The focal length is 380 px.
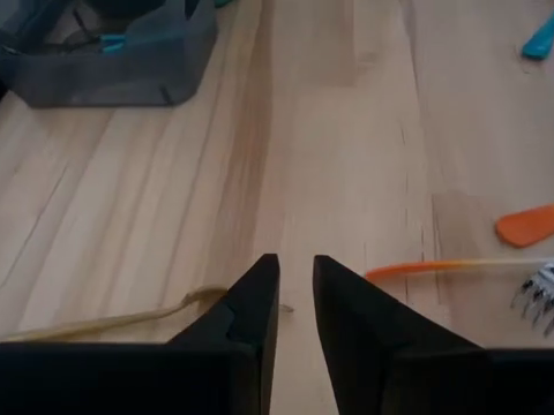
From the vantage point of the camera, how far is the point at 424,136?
26.6 centimetres

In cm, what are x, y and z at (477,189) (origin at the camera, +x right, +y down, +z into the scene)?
(12.6, -1.1, 23.7)

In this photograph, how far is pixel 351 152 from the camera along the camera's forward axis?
0.266m

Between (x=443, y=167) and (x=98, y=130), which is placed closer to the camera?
(x=443, y=167)

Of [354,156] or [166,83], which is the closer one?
[354,156]

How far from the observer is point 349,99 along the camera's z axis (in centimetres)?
29.5

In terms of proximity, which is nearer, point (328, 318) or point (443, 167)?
point (328, 318)

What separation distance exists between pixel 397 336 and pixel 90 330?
21.0 centimetres

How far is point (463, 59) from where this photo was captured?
303 millimetres

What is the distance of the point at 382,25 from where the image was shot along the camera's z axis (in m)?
0.341

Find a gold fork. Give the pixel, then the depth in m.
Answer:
(92, 329), 0.218 m

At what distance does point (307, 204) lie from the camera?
24.7 centimetres

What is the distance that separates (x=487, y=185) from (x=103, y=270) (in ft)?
0.828

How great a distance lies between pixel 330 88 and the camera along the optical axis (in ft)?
0.999

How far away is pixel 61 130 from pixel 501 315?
1.156ft

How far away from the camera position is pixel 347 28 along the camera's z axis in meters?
0.346

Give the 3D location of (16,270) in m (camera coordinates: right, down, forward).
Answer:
(-0.178, 0.043, 0.248)

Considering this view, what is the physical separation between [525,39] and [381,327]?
341mm
